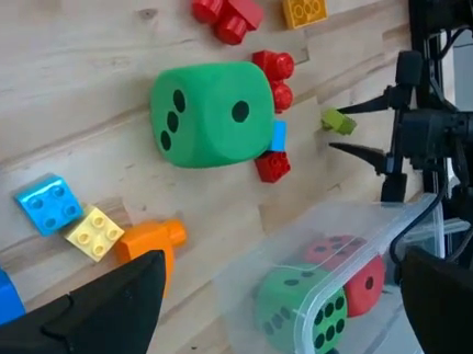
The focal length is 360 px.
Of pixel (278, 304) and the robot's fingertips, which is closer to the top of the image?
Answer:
the robot's fingertips
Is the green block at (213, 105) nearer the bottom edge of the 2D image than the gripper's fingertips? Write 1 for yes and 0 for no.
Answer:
0
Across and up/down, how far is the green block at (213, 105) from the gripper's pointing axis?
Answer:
left by 3.7 centimetres, up by 3.2 centimetres
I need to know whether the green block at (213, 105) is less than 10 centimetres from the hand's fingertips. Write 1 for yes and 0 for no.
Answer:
0
